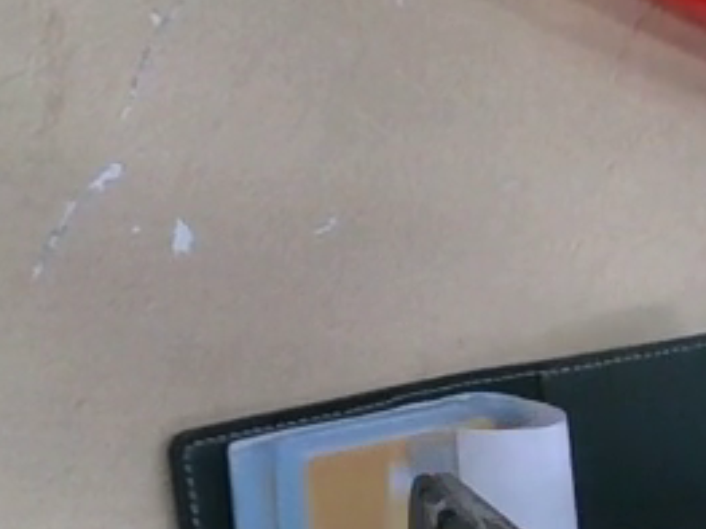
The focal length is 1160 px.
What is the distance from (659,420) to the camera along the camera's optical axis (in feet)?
1.032

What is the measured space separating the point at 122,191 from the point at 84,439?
5.4 cm

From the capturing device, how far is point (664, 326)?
0.331 meters

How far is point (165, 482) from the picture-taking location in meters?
0.255

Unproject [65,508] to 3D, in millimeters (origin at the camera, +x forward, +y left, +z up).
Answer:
(243, 62, -53)

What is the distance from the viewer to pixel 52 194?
0.790 feet

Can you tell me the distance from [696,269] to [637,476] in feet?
0.211

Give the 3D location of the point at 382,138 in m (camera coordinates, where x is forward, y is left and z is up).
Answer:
(0.282, -0.006, 0.030)

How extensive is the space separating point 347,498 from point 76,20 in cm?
12.3

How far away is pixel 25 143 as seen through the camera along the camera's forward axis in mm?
237

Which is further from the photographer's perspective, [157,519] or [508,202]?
[508,202]

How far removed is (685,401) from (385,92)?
119mm

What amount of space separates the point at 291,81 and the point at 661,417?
13.5 cm

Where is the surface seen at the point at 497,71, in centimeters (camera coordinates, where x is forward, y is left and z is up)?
(30.0, -3.6, 4.9)

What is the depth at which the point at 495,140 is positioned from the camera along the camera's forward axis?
300mm

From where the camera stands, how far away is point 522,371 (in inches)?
11.74

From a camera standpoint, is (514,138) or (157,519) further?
(514,138)

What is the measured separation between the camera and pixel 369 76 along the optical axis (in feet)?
0.919

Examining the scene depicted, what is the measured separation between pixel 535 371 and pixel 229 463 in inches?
3.41

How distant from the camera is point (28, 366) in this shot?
0.238 metres
